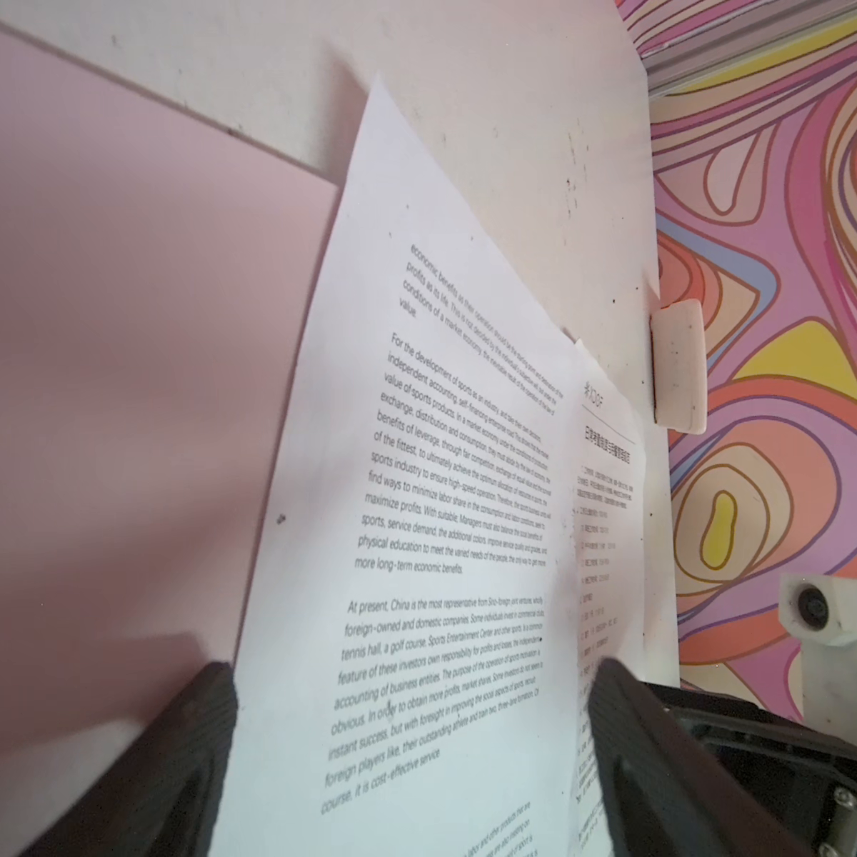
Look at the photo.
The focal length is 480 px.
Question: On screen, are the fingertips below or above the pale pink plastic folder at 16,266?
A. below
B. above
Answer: A. below

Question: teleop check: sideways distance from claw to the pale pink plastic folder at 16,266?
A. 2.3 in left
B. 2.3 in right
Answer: A. 2.3 in left

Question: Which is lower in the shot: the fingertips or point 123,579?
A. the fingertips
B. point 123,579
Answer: A. the fingertips

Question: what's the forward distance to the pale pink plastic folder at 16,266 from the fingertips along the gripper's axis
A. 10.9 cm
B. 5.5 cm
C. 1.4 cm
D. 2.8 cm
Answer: C. 1.4 cm

